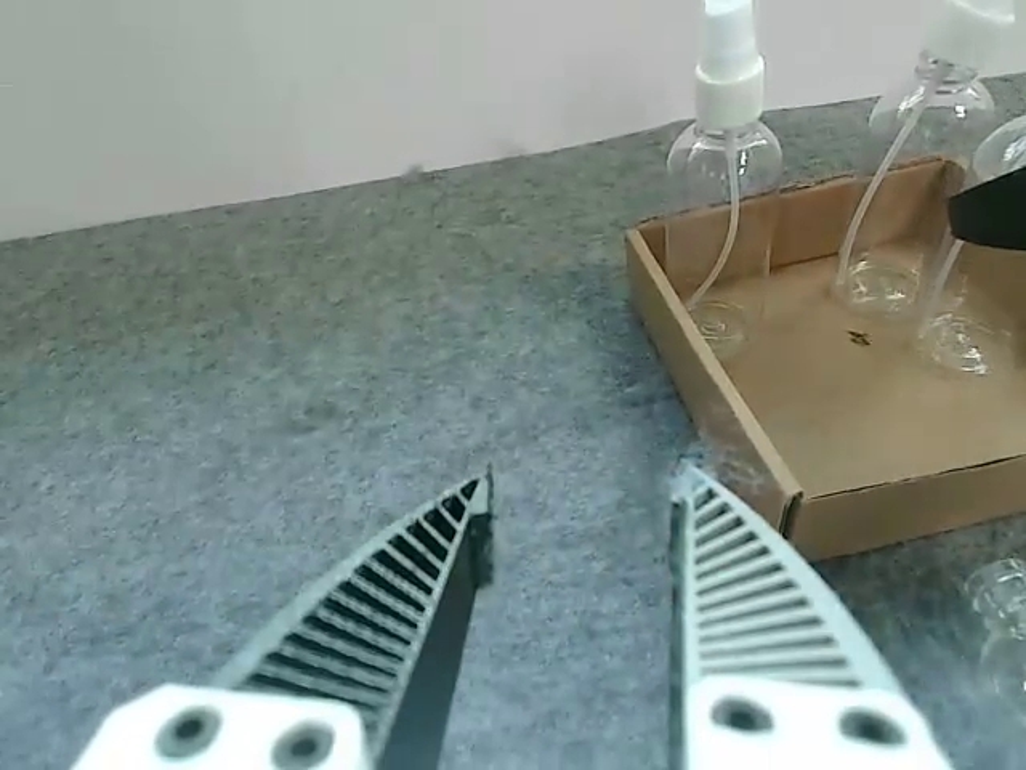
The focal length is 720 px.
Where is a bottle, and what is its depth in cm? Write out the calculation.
Pixel: (725, 161)
Edge pixels: (668, 178), (779, 180)
Size in pixels = √((779 - 668)² + (180 - 178)²) = 111 px
True size ≈ 4.1 cm
Distance = focal length × true size / size in pixels = 720 × 4.1 / 111 = 26.6 cm
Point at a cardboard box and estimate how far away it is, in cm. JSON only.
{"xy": [871, 448], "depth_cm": 26.7}
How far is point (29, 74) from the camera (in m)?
0.407
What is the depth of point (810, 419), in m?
0.281
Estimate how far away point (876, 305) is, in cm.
31.9
